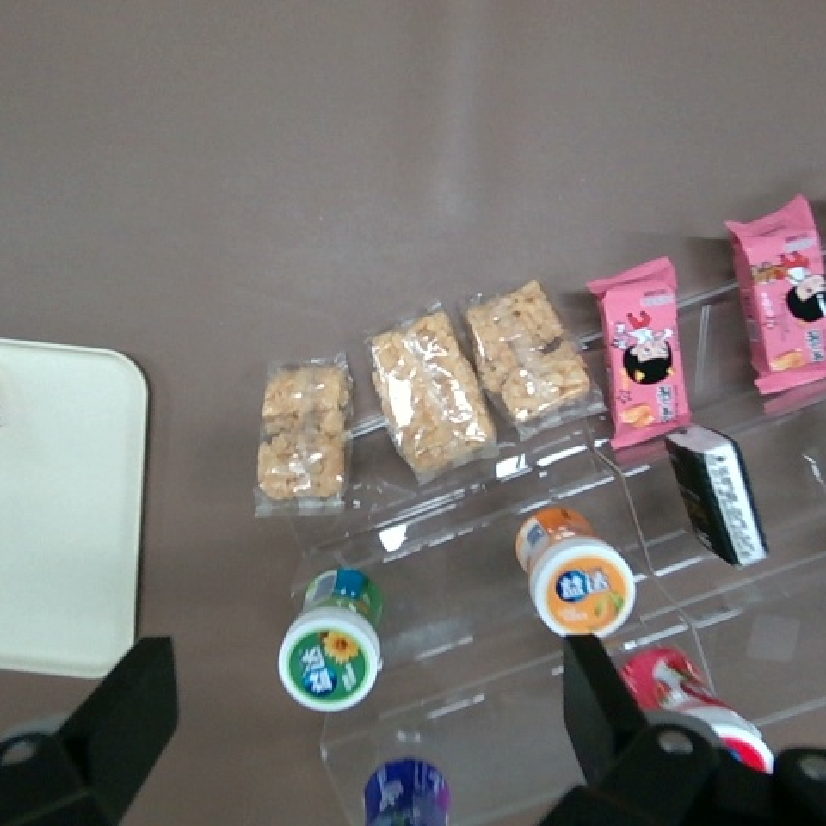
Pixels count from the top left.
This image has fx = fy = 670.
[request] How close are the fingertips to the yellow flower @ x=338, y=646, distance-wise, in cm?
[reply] 21.8 cm
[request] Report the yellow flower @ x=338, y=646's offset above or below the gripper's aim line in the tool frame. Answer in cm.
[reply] down by 9.8 cm
